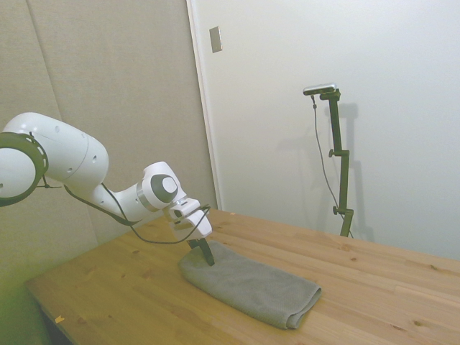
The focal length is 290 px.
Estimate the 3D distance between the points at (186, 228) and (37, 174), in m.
0.478
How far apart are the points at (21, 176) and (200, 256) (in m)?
0.591
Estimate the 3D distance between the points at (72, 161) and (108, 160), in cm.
8.5
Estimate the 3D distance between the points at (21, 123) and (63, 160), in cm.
8.7
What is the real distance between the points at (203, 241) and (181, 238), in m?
0.103
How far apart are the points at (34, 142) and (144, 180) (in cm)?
33.0
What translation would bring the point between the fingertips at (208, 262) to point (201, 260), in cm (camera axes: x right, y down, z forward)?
-2.4, -0.3, 1.3
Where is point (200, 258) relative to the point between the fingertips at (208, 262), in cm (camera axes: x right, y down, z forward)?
-2.8, -1.0, 1.2
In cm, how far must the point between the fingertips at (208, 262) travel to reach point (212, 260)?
3.2
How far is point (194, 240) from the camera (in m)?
0.899
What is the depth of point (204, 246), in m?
0.844
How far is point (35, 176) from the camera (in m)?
0.426
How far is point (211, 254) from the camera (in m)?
0.857
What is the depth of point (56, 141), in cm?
50.1
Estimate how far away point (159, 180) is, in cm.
75.1
